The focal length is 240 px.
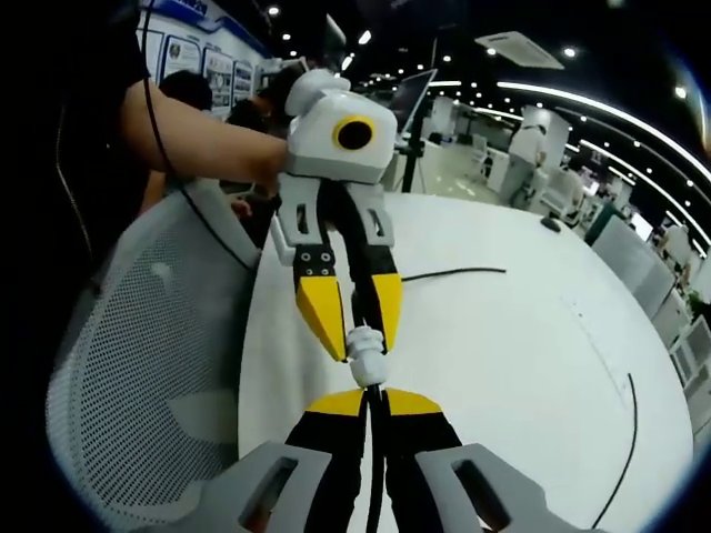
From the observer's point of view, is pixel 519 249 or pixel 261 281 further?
pixel 519 249

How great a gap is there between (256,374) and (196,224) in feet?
0.641

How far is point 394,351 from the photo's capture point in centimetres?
26.4

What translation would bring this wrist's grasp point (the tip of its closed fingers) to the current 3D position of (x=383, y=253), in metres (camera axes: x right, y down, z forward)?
(0.009, -0.076, 0.033)

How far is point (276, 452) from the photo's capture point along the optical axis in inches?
1.92

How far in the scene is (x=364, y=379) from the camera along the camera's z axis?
112 millimetres

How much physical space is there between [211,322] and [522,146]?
3967 millimetres

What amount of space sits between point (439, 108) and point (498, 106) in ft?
5.098

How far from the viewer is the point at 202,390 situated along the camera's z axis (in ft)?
0.575

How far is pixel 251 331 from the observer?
0.842 feet

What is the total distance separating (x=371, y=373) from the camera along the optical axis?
0.112m

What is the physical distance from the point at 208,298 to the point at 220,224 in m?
0.111

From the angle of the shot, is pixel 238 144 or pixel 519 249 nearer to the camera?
pixel 238 144

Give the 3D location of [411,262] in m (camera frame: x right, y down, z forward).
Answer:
(0.081, -0.022, 0.402)

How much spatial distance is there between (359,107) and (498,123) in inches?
248.75

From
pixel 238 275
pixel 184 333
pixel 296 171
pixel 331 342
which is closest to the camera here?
pixel 331 342

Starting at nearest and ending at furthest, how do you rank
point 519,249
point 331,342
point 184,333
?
1. point 331,342
2. point 184,333
3. point 519,249

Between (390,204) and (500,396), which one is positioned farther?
(390,204)

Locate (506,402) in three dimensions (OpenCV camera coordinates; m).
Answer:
(0.169, 0.152, 0.213)

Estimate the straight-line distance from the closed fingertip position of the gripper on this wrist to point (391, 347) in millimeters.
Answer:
24

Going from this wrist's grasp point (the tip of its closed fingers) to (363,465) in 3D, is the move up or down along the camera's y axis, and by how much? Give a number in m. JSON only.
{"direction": "down", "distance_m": 0.108}

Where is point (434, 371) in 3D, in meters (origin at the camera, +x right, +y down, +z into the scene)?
(0.081, 0.111, 0.247)

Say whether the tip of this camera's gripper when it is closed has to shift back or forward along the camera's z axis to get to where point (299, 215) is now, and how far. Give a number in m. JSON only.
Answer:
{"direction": "forward", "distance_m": 0.025}

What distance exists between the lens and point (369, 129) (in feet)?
0.451

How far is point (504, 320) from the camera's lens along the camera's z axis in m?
0.318

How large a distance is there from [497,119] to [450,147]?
1.580 meters

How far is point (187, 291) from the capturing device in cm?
20.3
